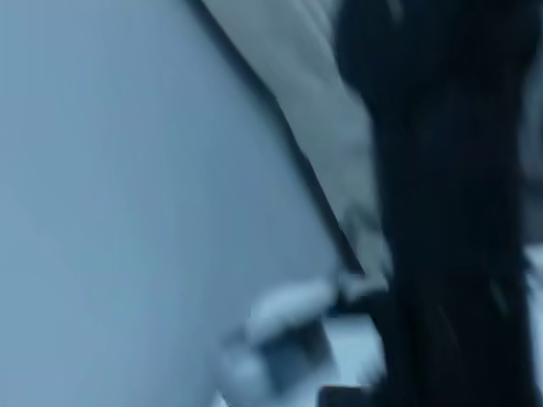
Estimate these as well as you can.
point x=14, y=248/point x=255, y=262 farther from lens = Point x=255, y=262.
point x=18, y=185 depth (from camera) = 0.73 metres.
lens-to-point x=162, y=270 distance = 0.89 metres.
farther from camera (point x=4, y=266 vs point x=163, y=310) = Point x=163, y=310.
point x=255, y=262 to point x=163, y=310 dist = 0.20 metres.
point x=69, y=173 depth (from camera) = 0.79 metres.
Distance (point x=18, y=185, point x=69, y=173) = 0.07 metres.
